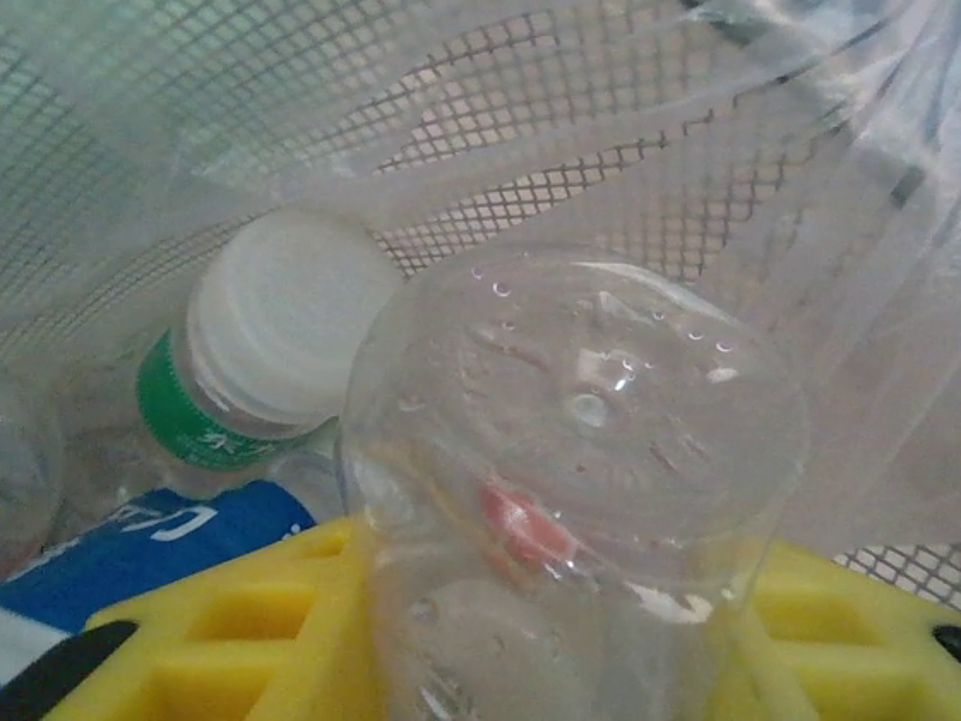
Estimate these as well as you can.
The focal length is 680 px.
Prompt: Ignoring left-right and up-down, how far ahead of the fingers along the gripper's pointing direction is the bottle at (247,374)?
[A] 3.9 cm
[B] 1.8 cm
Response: [A]

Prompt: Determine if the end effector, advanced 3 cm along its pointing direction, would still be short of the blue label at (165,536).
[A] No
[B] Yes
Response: [A]

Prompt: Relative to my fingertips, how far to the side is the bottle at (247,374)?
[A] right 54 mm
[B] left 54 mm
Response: [B]

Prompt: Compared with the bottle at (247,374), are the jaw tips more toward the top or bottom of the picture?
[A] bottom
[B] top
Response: [A]

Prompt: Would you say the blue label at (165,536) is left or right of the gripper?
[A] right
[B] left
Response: [B]

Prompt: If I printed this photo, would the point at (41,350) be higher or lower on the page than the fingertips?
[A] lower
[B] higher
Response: [B]

